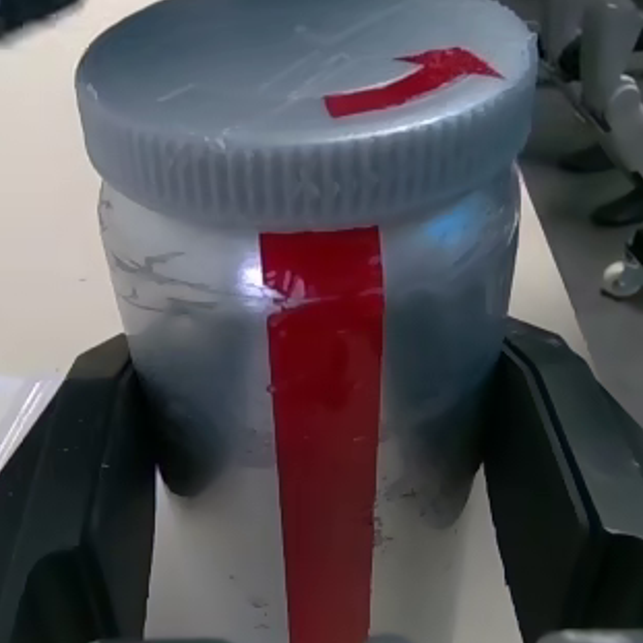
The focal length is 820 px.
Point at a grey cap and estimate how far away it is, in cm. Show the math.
Pixel: (288, 102)
Endpoints: (79, 101), (532, 101)
Size in pixels = 532 − 79 = 453 px
Real size ≈ 4.6 cm
Distance from the camera = focal length × real size ÷ size in pixels = 820 × 4.6 ÷ 453 = 8.3 cm
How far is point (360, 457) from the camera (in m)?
0.094
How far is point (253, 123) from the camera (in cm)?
7.4
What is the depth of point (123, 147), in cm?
7.9
